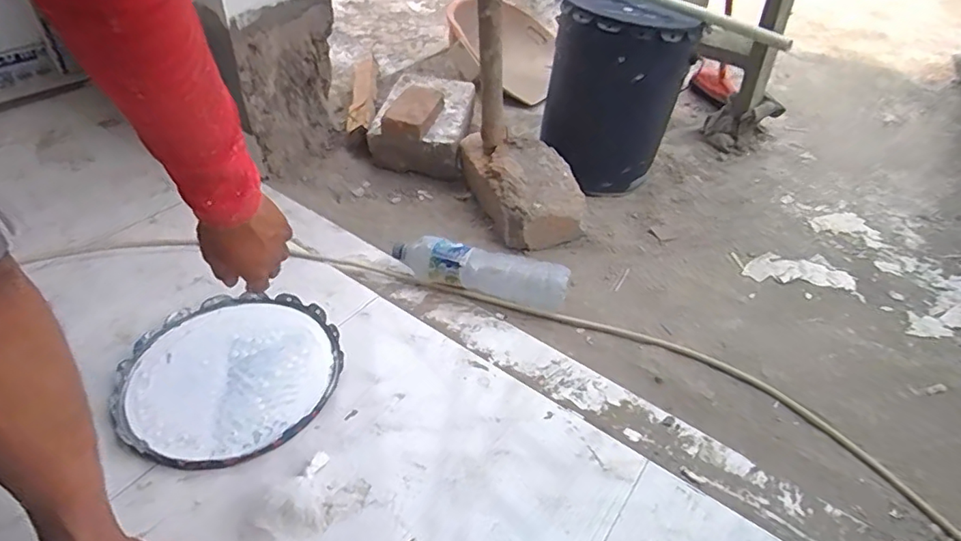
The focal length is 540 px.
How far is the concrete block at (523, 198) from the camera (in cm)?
111.9
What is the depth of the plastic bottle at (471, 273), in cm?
95.5
